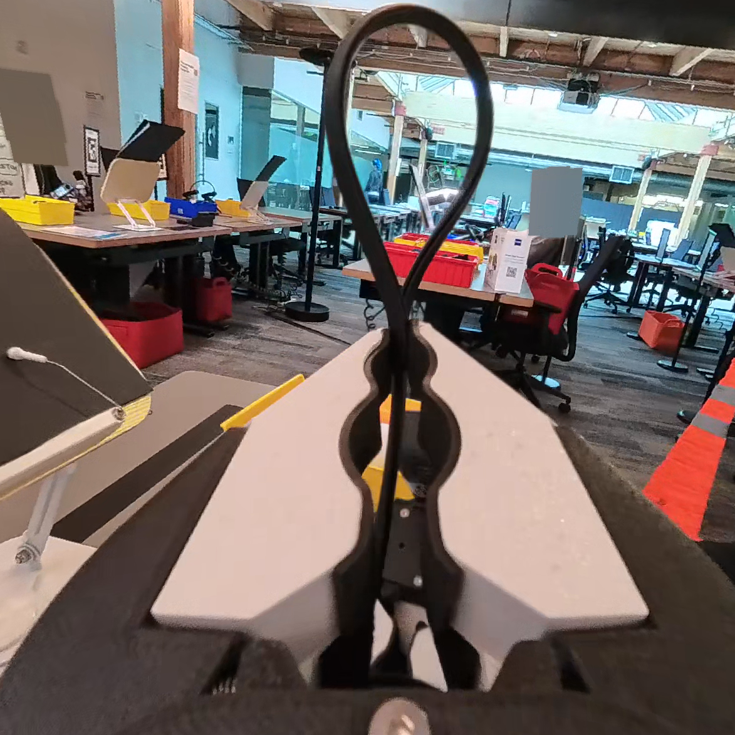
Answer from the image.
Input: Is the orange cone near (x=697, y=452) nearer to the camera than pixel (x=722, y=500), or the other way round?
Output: the orange cone near (x=697, y=452)
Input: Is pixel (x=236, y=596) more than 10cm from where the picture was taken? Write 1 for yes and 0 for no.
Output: 0
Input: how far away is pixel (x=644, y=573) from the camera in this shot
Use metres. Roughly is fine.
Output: Depth: 0.06m.
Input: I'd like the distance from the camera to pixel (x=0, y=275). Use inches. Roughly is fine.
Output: It's 19in away.
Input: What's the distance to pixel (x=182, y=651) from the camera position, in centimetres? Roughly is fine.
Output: About 6cm.
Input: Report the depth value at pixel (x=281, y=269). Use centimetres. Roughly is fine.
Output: About 499cm from the camera.
